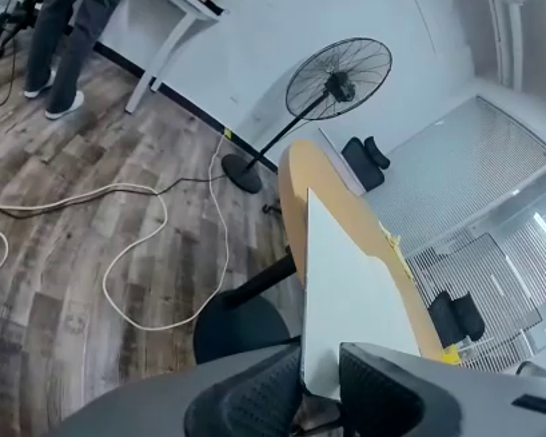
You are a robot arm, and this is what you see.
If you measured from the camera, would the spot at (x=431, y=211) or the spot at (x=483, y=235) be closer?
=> the spot at (x=483, y=235)
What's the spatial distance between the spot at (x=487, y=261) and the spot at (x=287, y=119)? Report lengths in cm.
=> roughly 205.0 centimetres
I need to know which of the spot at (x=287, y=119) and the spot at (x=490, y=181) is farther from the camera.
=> the spot at (x=287, y=119)
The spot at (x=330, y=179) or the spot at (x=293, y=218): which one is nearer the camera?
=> the spot at (x=293, y=218)
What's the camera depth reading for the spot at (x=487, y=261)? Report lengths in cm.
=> roughly 88.5 centimetres
